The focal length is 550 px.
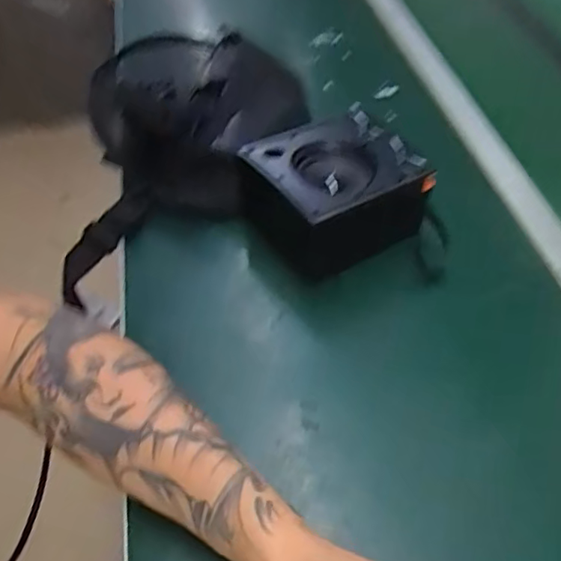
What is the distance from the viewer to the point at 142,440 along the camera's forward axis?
1.105 feet

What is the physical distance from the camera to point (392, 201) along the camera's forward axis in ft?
1.669

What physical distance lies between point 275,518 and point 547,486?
28.7cm

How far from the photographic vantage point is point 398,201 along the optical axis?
1.665ft

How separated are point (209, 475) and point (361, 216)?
11.60 inches

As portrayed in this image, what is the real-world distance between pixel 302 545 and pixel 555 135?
1.826m

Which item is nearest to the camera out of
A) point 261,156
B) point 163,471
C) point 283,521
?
point 283,521

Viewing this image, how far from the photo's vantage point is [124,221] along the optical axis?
0.582 m

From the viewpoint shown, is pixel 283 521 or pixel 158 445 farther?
pixel 158 445

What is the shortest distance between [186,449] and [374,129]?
348mm

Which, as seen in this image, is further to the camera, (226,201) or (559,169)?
(559,169)

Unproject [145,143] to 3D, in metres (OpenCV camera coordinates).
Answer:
(-0.127, -0.130, 0.558)

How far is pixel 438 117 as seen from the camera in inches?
28.32

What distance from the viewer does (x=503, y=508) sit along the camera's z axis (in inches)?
18.72

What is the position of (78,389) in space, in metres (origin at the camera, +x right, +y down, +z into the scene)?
(-0.125, 0.069, 0.353)

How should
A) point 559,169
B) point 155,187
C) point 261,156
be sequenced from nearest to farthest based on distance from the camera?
1. point 261,156
2. point 155,187
3. point 559,169

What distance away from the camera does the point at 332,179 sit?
1.672 feet

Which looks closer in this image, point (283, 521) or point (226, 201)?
point (283, 521)

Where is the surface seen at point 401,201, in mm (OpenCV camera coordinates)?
(114, -72, 508)

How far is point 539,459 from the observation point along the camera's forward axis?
1.535ft

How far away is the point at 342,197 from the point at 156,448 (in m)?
0.256

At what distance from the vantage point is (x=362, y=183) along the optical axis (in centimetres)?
49.4

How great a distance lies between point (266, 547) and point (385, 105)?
2.018ft
